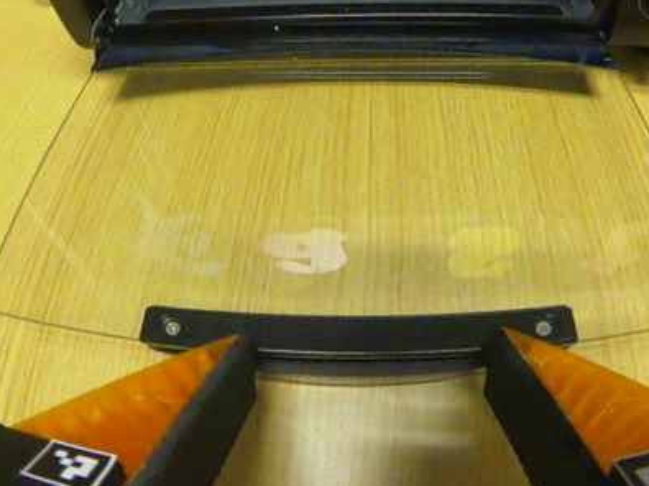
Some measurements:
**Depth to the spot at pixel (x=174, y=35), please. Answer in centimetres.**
24.1 cm

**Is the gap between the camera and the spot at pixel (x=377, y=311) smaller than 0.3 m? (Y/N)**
Y

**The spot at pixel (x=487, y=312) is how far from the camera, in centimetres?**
17.5 cm

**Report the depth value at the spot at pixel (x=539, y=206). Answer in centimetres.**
20.4 cm

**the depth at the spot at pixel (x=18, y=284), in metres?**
0.203 m

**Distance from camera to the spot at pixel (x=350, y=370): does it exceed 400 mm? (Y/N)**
N

